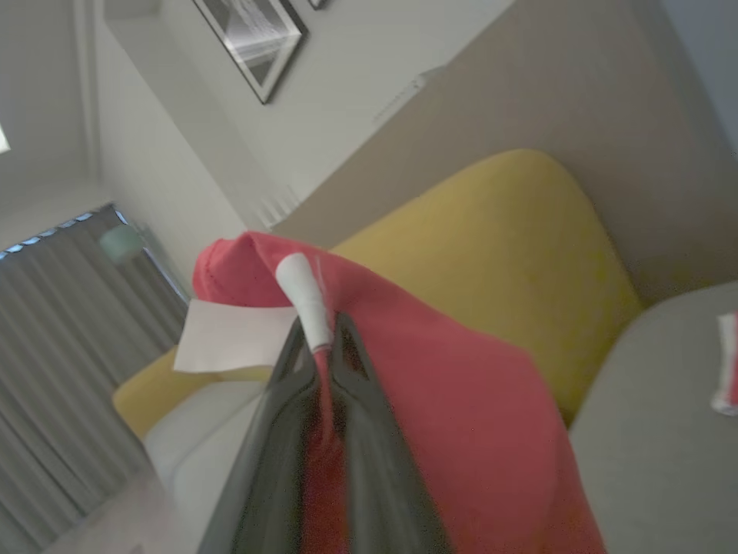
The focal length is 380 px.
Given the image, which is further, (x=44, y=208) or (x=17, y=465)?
(x=44, y=208)

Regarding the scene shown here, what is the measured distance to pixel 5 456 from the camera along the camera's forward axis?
2219 millimetres

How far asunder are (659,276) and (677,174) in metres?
0.206

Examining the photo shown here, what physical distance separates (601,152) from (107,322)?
335.1 cm

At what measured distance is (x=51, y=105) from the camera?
6.772 feet

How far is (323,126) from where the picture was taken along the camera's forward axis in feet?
4.931

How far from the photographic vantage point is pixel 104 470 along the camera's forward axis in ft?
8.332

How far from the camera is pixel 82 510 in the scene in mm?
2389

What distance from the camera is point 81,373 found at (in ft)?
8.604

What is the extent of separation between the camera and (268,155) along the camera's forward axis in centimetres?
180.8

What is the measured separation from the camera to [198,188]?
1.853m

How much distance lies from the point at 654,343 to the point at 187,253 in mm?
2536

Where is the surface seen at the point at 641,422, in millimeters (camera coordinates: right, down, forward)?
(290, 155, 421)

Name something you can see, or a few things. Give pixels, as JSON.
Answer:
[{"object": "red garment", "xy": [443, 399]}]

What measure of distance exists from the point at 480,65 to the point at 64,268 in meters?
3.313

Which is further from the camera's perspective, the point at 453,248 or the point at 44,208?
the point at 44,208

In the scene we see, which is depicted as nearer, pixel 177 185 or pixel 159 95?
pixel 159 95

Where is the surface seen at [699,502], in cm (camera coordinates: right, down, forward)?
(26.6, 18.2, 31.2)
